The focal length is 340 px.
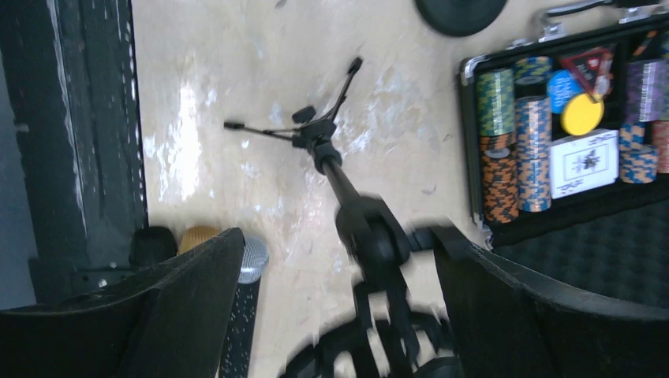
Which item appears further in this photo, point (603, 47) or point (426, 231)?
point (603, 47)

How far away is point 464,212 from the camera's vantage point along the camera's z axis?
1.481 feet

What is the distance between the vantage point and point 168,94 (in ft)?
1.16

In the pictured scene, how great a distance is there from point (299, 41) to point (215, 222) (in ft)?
0.74

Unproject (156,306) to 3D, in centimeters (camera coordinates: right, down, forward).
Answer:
(-4.3, 2.7, 8.0)

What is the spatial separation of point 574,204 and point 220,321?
0.46 meters

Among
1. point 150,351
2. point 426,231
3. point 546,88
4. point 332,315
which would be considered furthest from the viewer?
point 332,315

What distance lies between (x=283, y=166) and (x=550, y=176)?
0.33 metres

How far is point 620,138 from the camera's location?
418mm

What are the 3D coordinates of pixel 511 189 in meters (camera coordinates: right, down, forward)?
(0.199, -0.005, 0.398)

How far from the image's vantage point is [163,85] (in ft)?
1.15

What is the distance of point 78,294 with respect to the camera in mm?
393

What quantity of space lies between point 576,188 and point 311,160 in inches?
13.28

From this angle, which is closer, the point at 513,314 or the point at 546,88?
the point at 513,314

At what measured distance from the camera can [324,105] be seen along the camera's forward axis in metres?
0.38

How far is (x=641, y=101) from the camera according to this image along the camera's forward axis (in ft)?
1.29

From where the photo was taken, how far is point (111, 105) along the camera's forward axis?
346mm

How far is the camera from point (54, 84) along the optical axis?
0.33 meters

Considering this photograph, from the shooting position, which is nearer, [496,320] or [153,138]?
[496,320]

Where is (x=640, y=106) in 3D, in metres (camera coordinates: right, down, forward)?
(0.351, -0.102, 0.396)

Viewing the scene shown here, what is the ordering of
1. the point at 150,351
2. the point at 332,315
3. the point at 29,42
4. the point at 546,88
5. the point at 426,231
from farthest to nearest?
the point at 332,315
the point at 546,88
the point at 29,42
the point at 426,231
the point at 150,351

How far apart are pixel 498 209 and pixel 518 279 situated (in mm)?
349
